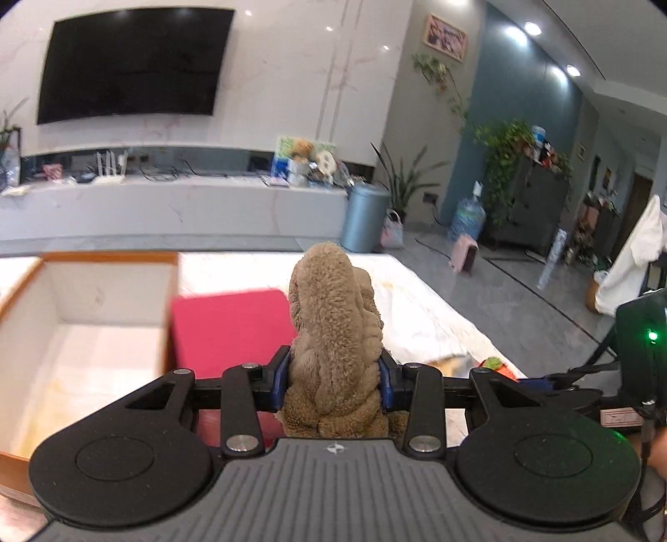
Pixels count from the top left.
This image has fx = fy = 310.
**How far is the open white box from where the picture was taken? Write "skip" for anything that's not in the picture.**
0.31 m

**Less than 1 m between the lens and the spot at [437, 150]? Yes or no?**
no

